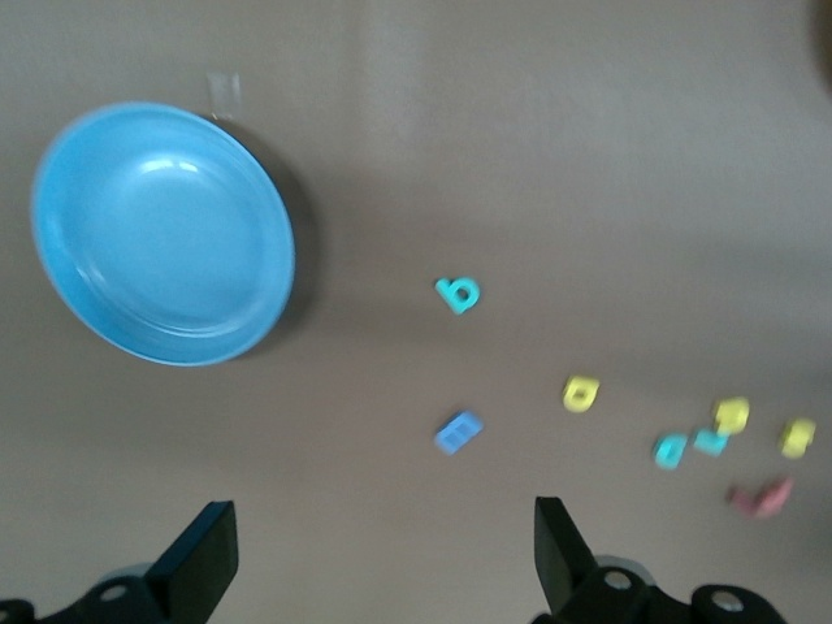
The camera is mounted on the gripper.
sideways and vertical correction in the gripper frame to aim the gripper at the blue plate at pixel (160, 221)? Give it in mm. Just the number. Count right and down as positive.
(-194, -117)

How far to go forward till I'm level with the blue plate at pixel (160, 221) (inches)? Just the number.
9.4

